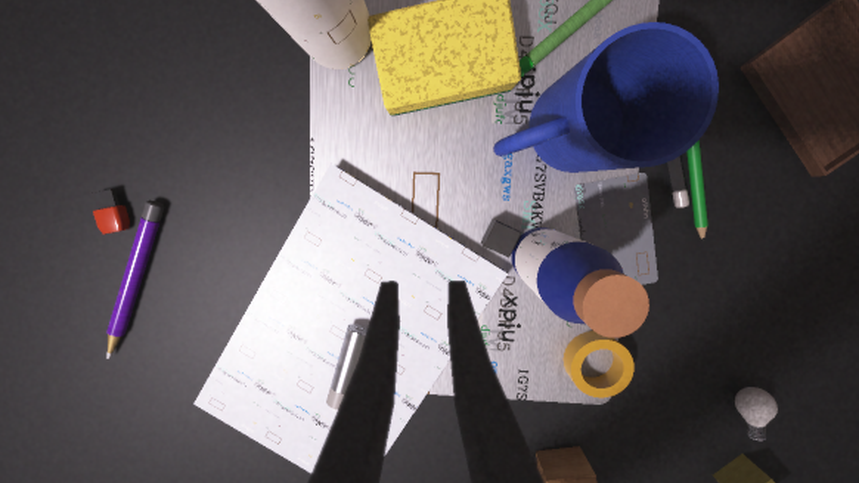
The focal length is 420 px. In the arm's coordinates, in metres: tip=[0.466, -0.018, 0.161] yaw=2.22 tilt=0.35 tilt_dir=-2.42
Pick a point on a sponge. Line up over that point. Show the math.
Sponge: at (446, 50)
Spot straight below the gripper: (430, 220)
Offset right in the picture ≈ 0.011 m
Offset up in the picture ≈ 0.116 m
Picture right, in the arm's axes = (cos(yaw), sin(yaw)) = (cos(2.22), sin(2.22)) = (-0.605, 0.797)
Picture up, in the arm's axes = (-sin(yaw), cos(yaw)) = (-0.797, -0.605)
Move = offset right × picture right + offset up × picture up = 0.011 × (-0.605, 0.797) + 0.116 × (-0.797, -0.605) = (-0.099, -0.061) m
Goal = tip + move = (0.466, -0.018) + (-0.099, -0.061) = (0.367, -0.079) m
Distance to move = √((-0.099)² + (-0.061)²) = 0.116 m
Lined up already (within 0.02 m)? 0.116 ≥ 0.02, so no
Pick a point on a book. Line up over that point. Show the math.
Book: at (335, 294)
Spot straight below the gripper: (430, 220)
Offset right in the picture ≈ -0.074 m
Offset up in the picture ≈ -0.057 m
Picture right, in the arm's axes = (cos(yaw), sin(yaw)) = (cos(2.22), sin(2.22)) = (-0.605, 0.797)
Picture up, in the arm's axes = (-sin(yaw), cos(yaw)) = (-0.797, -0.605)
Move = offset right × picture right + offset up × picture up = -0.074 × (-0.605, 0.797) + (-0.057) × (-0.797, -0.605) = (0.090, -0.024) m
Goal = tip + move = (0.466, -0.018) + (0.090, -0.024) = (0.556, -0.042) m
Distance to move = √(0.090² + (-0.024)²) = 0.093 m
Lined up already (within 0.02 m)? 0.093 ≥ 0.02, so no
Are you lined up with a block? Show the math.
Block: at (501, 238)
Spot straight below the gripper: (430, 220)
Offset right in the picture ≈ 0.052 m
Offset up in the picture ≈ -0.011 m
Picture right, in the arm's axes = (cos(yaw), sin(yaw)) = (cos(2.22), sin(2.22)) = (-0.605, 0.797)
Picture up, in the arm's axes = (-sin(yaw), cos(yaw)) = (-0.797, -0.605)
Move = offset right × picture right + offset up × picture up = 0.052 × (-0.605, 0.797) + (-0.011) × (-0.797, -0.605) = (-0.023, 0.048) m
Goal = tip + move = (0.466, -0.018) + (-0.023, 0.048) = (0.443, 0.030) m
Distance to move = √((-0.023)² + 0.048²) = 0.053 m
Lined up (within 0.02 m)? 0.053 ≥ 0.02, so no
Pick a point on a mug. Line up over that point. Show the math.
Mug: at (625, 104)
Spot straight below the gripper: (430, 220)
Offset right in the picture ≈ 0.138 m
Offset up in the picture ≈ 0.083 m
Picture right, in the arm's axes = (cos(yaw), sin(yaw)) = (cos(2.22), sin(2.22)) = (-0.605, 0.797)
Picture up, in the arm's axes = (-sin(yaw), cos(yaw)) = (-0.797, -0.605)
Move = offset right × picture right + offset up × picture up = 0.138 × (-0.605, 0.797) + 0.083 × (-0.797, -0.605) = (-0.150, 0.060) m
Goal = tip + move = (0.466, -0.018) + (-0.150, 0.060) = (0.316, 0.042) m
Distance to move = √((-0.150)² + 0.060²) = 0.162 m
Lined up already (within 0.02 m)? 0.162 ≥ 0.02, so no
